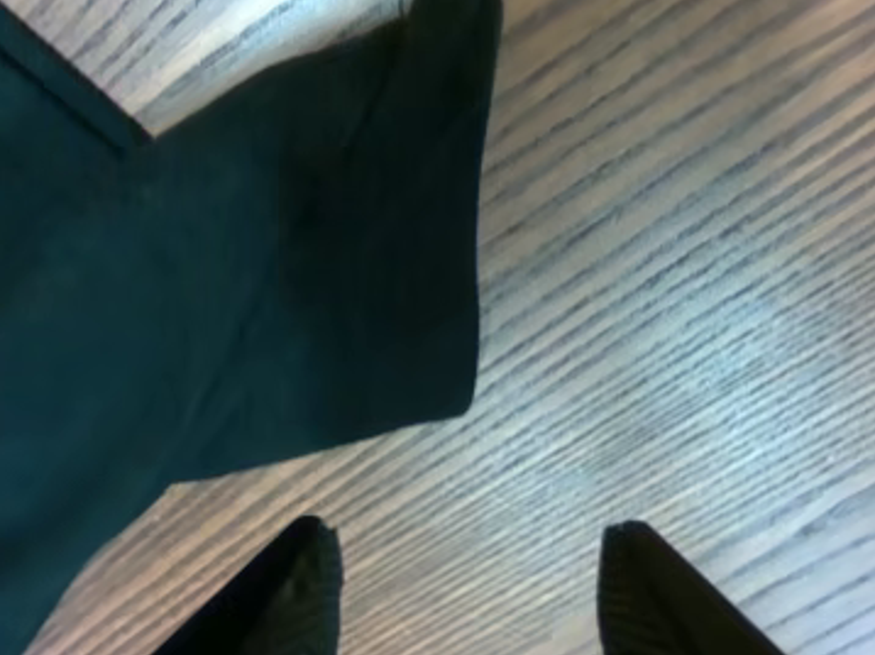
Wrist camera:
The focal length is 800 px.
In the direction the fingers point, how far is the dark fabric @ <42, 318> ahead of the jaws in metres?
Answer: 0.068 m more.
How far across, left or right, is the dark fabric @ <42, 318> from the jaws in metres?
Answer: It's 0.085 m left.
